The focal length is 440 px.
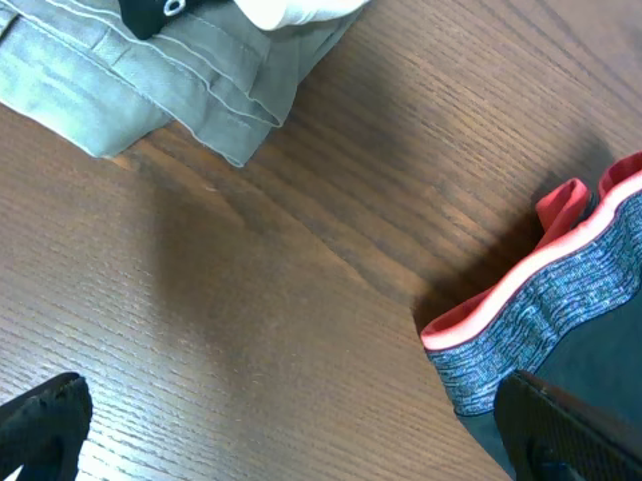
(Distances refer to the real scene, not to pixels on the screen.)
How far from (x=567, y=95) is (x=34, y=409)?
0.339 meters

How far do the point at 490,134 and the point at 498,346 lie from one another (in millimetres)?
136

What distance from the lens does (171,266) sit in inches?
8.20

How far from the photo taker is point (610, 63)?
0.316 meters

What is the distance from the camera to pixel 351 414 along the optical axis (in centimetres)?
22.6

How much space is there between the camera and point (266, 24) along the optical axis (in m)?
0.176

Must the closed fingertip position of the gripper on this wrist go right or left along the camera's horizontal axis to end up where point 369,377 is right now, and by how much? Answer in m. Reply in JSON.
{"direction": "right", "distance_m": 0.032}

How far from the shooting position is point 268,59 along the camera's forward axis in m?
0.206

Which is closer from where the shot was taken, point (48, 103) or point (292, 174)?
point (48, 103)

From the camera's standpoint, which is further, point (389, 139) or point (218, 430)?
point (389, 139)

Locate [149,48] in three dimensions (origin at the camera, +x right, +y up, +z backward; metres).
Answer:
(-0.073, 0.082, -0.180)

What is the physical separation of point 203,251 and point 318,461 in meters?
0.121

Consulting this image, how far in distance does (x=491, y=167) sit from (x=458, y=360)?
128mm

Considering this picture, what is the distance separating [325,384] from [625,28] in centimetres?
33.1

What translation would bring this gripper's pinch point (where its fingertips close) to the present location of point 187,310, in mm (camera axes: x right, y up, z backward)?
(-58, 0, -113)

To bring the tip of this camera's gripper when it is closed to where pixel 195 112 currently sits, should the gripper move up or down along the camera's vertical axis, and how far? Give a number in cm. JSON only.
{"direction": "up", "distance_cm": 9.3}

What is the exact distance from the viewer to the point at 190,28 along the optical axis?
0.597ft

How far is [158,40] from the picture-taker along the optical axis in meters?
0.178

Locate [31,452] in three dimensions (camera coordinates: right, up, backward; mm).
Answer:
(-51, -37, -72)

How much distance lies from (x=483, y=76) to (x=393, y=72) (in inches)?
2.48

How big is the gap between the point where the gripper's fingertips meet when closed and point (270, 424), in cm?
13.3

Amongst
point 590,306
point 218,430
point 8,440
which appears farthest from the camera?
point 590,306

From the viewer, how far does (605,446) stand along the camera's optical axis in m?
0.067

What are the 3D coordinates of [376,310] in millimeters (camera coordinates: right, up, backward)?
(30, -38, -238)

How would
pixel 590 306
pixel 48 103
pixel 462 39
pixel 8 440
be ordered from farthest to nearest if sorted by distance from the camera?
pixel 462 39 → pixel 590 306 → pixel 48 103 → pixel 8 440

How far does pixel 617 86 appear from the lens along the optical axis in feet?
1.034

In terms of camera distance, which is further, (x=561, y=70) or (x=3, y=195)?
(x=561, y=70)
